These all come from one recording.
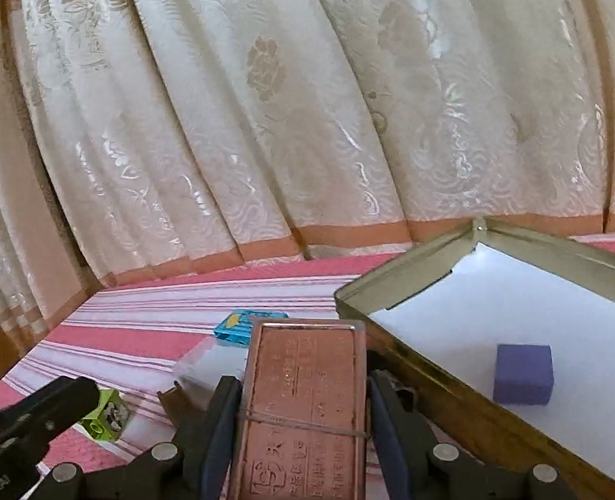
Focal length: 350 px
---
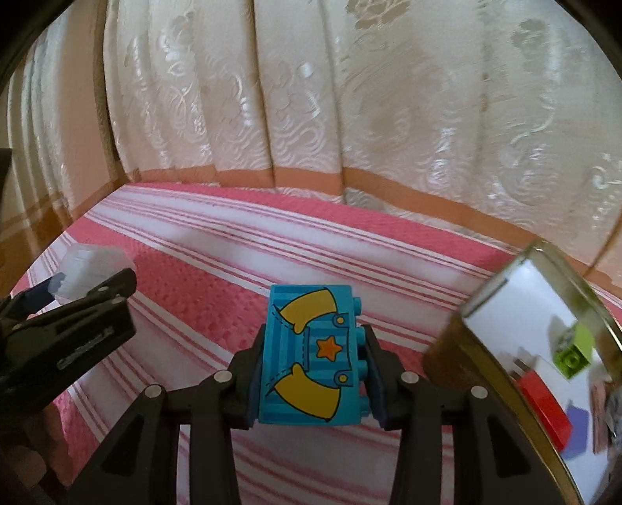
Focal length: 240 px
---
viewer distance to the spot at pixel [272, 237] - 0.242 m.
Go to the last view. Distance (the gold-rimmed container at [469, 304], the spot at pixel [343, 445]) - 0.105 m.
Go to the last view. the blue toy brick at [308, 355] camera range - 0.088 m.
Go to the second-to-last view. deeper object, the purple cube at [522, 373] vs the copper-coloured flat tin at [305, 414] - The purple cube.
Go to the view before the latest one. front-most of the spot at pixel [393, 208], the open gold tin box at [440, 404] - The open gold tin box at [440, 404].
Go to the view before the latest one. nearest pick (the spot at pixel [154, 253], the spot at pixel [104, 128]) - The spot at pixel [104, 128].
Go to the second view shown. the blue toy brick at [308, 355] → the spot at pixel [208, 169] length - 0.340 m.
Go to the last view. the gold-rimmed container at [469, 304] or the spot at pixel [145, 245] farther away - The spot at pixel [145, 245].
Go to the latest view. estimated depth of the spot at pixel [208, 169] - 0.336 m.
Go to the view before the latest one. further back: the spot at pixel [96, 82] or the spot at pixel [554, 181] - The spot at pixel [96, 82].
